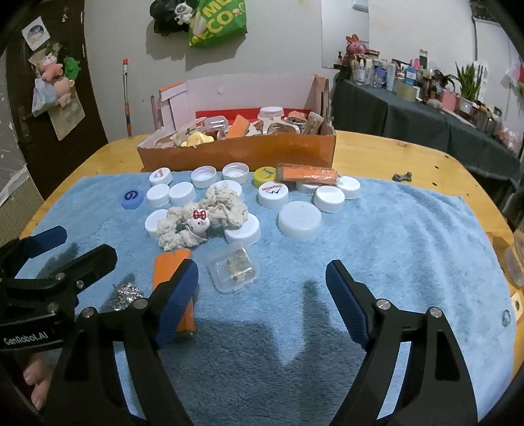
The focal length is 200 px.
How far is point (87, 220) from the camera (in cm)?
20.2
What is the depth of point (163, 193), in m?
0.214
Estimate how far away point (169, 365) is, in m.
0.093
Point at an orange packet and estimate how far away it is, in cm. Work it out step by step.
Location: (286, 172)
Opposite edges: (276, 171), (336, 176)
Size in the image = sqrt((336 - 276)**2 + (176 - 171)**2) = 60 px
Real size ~ 6.4 cm
Depth = focal length * real size / size in the image = 200 * 6.4 / 60 = 21.3 cm
